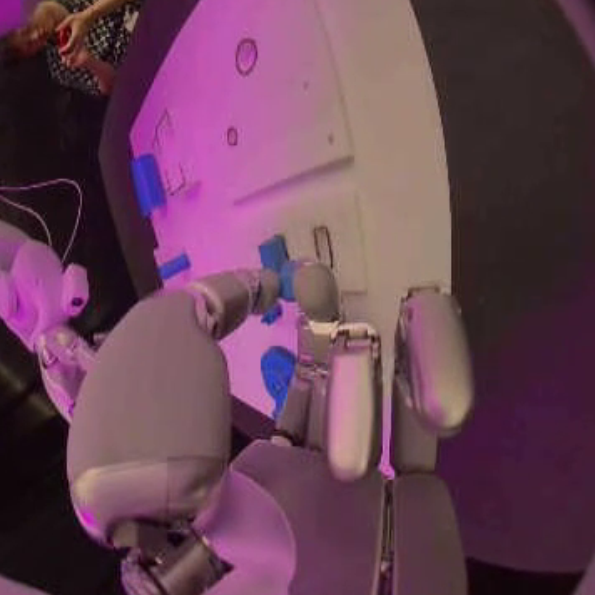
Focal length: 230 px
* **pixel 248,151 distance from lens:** 155 millimetres
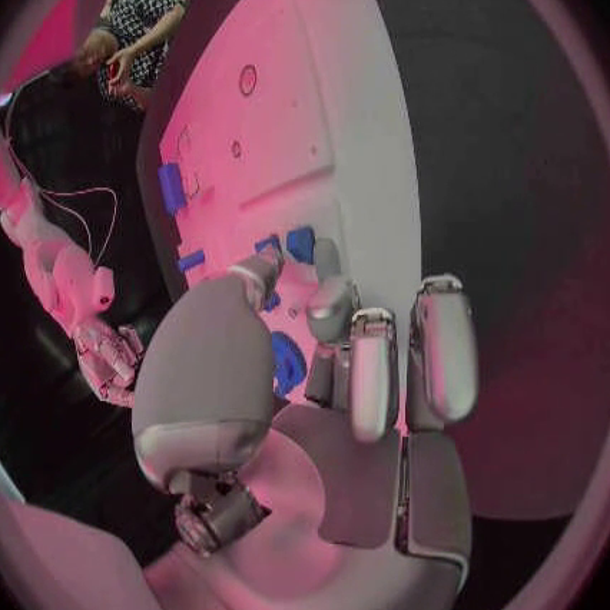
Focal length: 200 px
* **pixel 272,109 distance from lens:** 114 millimetres
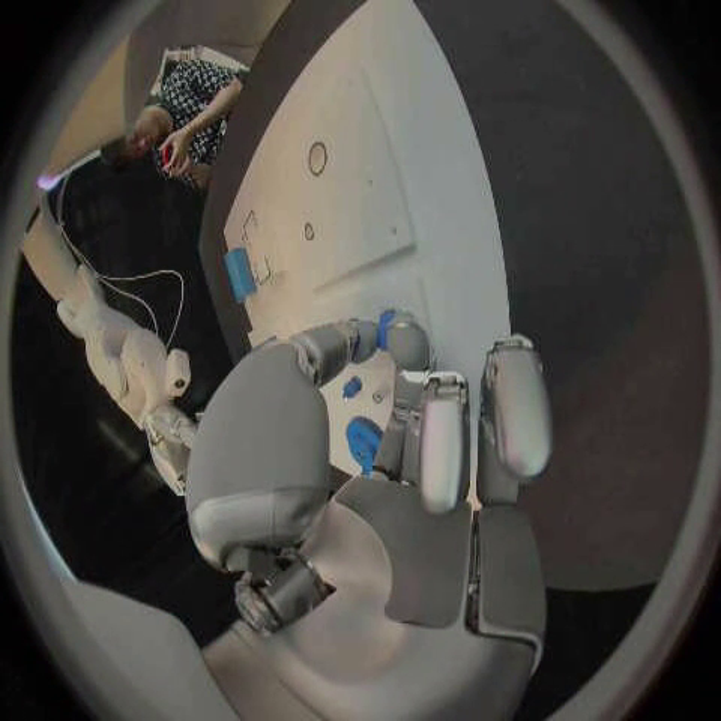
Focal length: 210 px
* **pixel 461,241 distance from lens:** 100 millimetres
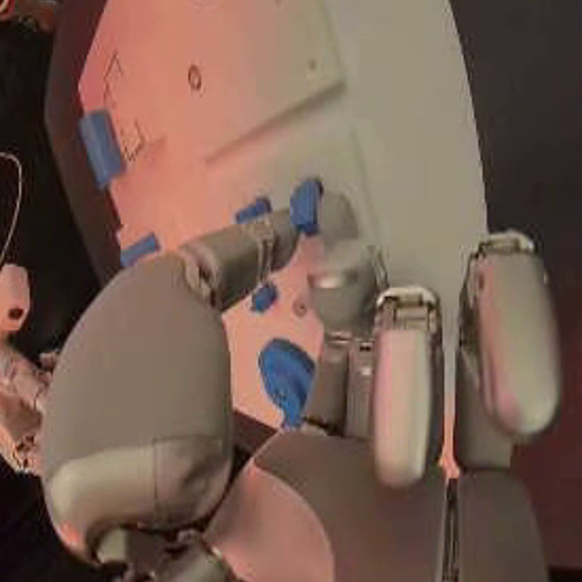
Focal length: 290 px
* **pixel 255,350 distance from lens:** 238 millimetres
